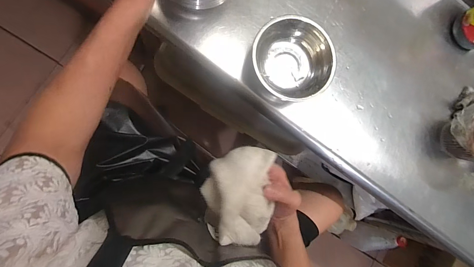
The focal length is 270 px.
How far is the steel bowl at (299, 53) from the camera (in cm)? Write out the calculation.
Edge pixels: (293, 15), (293, 101)
Physical size: about 16.0 cm
Apparent size = 101 - 15 = 86 px
Distance from the camera = focal length * physical size / apparent size = 270 * 16.0 / 86 = 50.2 cm
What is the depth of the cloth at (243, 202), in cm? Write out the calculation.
Edge pixels: (242, 146), (241, 246)
Physical size: about 12.5 cm
Apparent size = sqrt((242 - 241)^2 + (246 - 146)^2) = 100 px
Distance from the camera = focal length * physical size / apparent size = 270 * 12.5 / 100 = 33.8 cm
